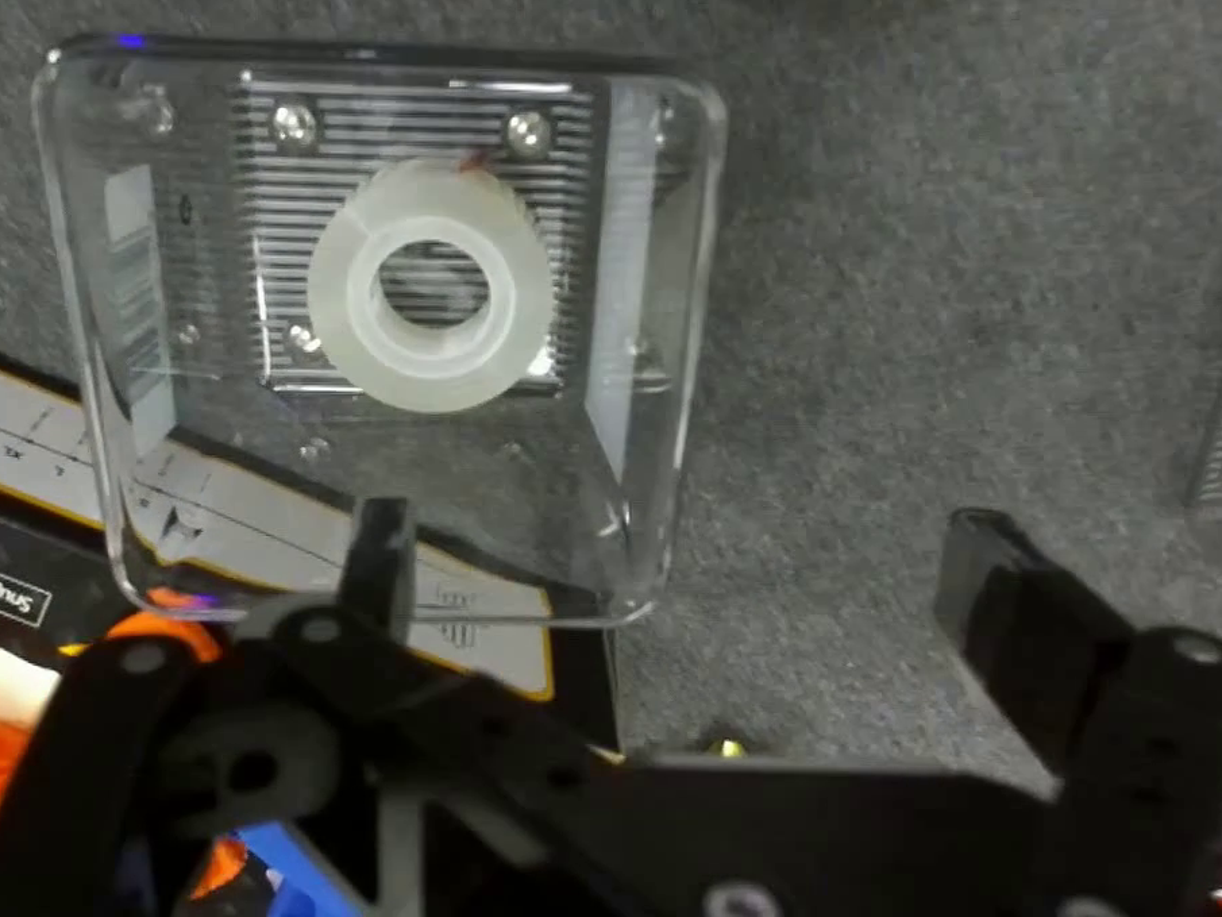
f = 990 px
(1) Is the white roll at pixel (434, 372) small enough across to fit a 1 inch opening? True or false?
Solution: False
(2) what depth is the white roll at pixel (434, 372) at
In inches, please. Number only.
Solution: 9.0
